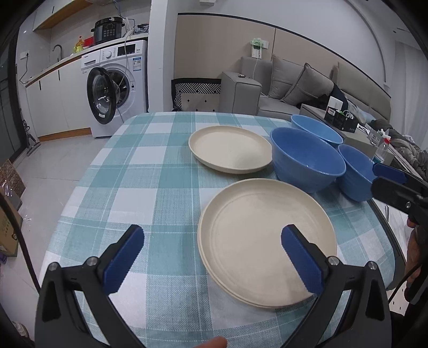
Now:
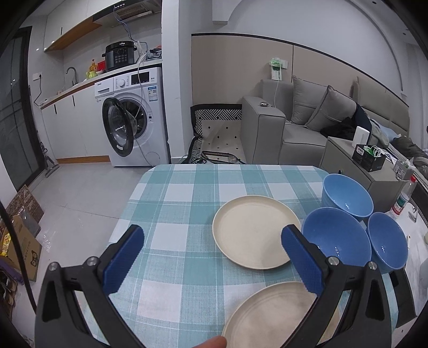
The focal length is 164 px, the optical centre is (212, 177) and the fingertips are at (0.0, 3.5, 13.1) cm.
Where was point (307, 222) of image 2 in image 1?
[275, 137]
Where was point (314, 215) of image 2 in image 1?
[281, 133]
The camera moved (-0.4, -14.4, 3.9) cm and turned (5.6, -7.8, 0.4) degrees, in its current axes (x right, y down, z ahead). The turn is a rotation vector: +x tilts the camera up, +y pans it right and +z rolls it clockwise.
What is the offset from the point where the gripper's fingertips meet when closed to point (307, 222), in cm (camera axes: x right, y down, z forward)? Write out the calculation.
In image 1: (275, 137)
Lens distortion: too large to triangulate
Depth by eye ≈ 25.6 cm
Right of the camera ≈ 17.4 cm
Down from the camera ≈ 8.2 cm
From the fingertips = (right, down, depth) − fingertips = (17.4, 8.2, 25.6) − (0.0, 3.5, 13.1) = (17.4, 4.7, 12.5) cm
Would closing now pinch that exact spot? no
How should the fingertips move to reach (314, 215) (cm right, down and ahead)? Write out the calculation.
In image 1: (281, 133)
Lens distortion: too large to triangulate
Depth by eye ≈ 26.9 cm
Right of the camera ≈ 19.9 cm
Down from the camera ≈ 7.4 cm
From the fingertips = (right, down, depth) − fingertips = (19.9, 7.4, 26.9) − (0.0, 3.5, 13.1) = (19.9, 3.9, 13.8) cm
Would closing now pinch that exact spot? no
